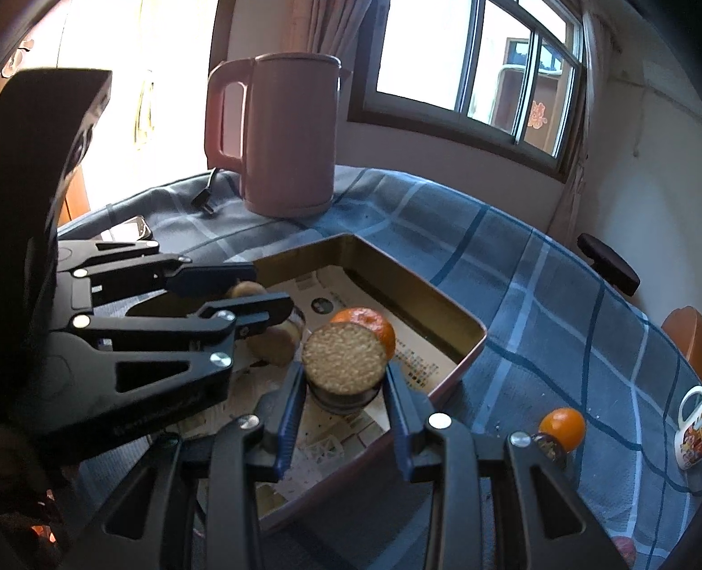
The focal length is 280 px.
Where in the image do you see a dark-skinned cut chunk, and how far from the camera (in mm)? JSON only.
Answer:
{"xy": [344, 364], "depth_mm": 102}

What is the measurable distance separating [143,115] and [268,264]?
2315mm

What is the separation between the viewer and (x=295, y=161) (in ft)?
1.06

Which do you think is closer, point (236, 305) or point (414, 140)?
point (236, 305)

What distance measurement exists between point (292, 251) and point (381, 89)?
3.870 feet

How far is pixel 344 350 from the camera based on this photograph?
0.350 feet

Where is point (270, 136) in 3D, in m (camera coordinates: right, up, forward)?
(-0.100, 0.190, 0.302)

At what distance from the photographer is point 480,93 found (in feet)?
3.74

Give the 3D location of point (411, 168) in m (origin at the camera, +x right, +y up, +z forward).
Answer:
(0.289, 0.556, 1.211)

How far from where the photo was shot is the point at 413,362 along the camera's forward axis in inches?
7.59

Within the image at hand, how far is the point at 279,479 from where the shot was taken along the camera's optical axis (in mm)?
62

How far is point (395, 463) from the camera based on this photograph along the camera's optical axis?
132 mm

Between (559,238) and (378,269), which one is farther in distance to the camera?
(559,238)

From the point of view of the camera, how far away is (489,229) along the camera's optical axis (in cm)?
33.1

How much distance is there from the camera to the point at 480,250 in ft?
1.04

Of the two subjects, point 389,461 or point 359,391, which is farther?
point 389,461

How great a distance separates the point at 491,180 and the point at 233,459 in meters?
1.74

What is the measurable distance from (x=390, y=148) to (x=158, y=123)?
1600 millimetres
